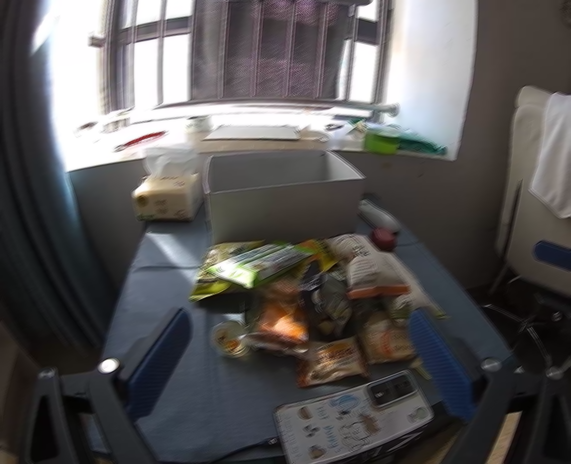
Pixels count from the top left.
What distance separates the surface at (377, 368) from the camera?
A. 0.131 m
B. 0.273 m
B
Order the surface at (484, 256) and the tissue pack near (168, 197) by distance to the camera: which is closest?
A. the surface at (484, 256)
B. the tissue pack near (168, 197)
B
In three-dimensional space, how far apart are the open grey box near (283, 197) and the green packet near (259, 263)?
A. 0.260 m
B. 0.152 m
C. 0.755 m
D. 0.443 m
B
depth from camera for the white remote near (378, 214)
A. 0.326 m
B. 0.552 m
B
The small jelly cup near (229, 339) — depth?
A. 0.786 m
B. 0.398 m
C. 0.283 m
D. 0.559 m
C
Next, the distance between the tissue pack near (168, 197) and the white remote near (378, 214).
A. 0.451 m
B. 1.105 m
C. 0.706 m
A
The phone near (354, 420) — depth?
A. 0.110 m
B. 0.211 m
B
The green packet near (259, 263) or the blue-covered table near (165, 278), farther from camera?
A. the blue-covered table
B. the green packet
A
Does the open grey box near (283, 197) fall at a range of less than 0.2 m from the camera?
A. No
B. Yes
A
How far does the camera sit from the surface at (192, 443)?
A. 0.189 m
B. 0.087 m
A
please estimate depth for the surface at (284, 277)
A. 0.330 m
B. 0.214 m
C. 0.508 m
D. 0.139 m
A
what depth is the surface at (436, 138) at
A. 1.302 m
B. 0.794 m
B
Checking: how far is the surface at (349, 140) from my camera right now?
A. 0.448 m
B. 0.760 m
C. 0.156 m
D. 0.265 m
B
